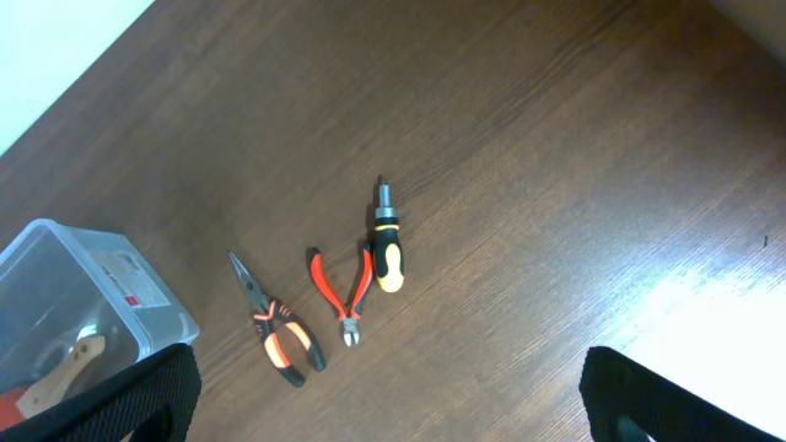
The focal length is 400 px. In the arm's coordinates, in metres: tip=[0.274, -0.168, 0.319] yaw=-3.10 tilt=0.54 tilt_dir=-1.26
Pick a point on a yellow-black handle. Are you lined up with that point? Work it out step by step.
Yellow-black handle: at (388, 253)
Going straight down, the gripper lands at: (439, 282)
Offset right in the image ≈ -0.050 m
Offset up in the image ≈ 0.030 m
Image right, in the arm's axes = (cos(yaw), sin(yaw)) = (cos(-3.10), sin(-3.10)) = (-0.999, -0.042)
Image up, in the arm's axes = (-sin(yaw), cos(yaw)) = (0.042, -0.999)
Move = offset right × image right + offset up × image up = -0.050 × (-0.999, -0.042) + 0.030 × (0.042, -0.999) = (0.051, -0.028) m
Target = tip + move = (0.274, -0.168) + (0.051, -0.028) = (0.325, -0.196) m
Distance to move = √(0.051² + (-0.028)²) = 0.058 m
Lined up (within 0.02 m)? 0.058 ≥ 0.02, so no
